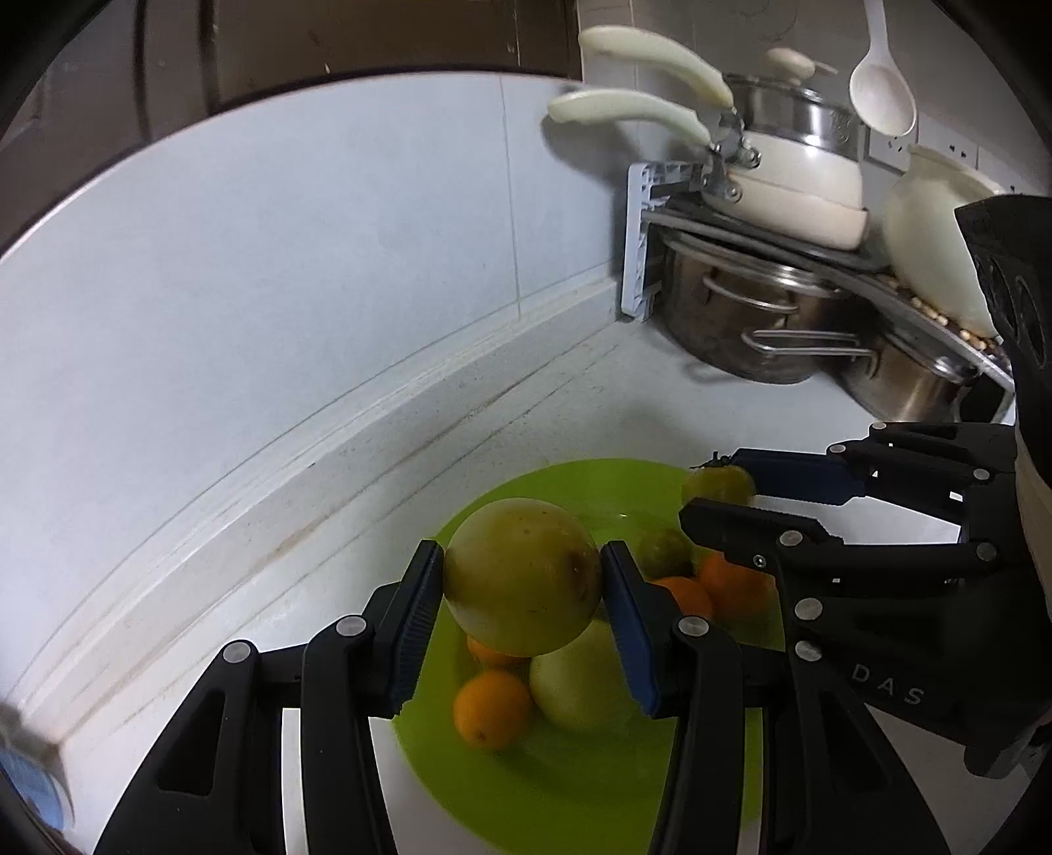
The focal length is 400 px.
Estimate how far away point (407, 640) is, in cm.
7.6
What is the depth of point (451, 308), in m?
0.265
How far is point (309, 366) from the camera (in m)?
0.206
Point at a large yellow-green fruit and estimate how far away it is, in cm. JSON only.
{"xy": [520, 571], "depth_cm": 9.6}
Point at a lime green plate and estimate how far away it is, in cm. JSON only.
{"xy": [557, 790], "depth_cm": 12.2}
